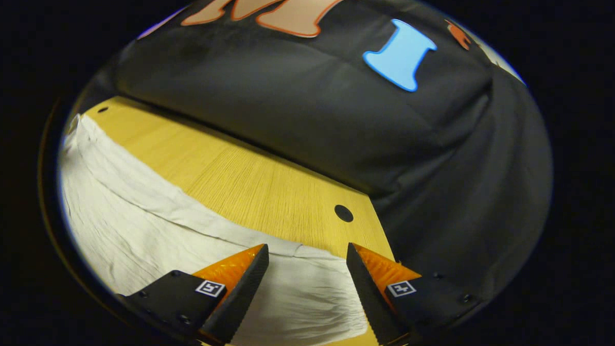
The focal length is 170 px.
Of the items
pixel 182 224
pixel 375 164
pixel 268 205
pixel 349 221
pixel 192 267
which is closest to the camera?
pixel 192 267

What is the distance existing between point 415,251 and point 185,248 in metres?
0.726

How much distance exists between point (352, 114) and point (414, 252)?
2.051 feet

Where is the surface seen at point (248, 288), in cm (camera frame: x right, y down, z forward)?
(-4.0, 8.8, 8.0)

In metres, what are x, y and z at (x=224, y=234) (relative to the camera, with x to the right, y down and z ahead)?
(-0.105, 0.087, 0.176)

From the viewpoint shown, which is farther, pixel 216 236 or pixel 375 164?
pixel 375 164

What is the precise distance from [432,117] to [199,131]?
653 mm

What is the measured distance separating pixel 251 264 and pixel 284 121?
33.8 cm

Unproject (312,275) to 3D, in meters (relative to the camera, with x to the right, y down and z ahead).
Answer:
(0.007, 0.159, 0.184)

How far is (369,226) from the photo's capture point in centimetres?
36.5

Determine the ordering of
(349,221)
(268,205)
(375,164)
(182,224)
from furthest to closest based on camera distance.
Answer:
1. (375,164)
2. (349,221)
3. (268,205)
4. (182,224)

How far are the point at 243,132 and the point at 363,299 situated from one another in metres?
0.418

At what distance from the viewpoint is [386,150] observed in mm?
419

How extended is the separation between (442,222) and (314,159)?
56.7 centimetres

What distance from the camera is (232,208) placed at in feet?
0.740

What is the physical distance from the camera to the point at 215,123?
1.170ft

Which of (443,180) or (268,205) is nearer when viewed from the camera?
(268,205)

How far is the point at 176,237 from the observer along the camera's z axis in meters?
0.132

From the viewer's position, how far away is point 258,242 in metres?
0.194

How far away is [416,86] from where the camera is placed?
31.2 centimetres

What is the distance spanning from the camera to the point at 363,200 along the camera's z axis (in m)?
0.473

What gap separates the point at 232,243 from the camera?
0.172 metres

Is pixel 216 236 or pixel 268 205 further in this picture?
pixel 268 205
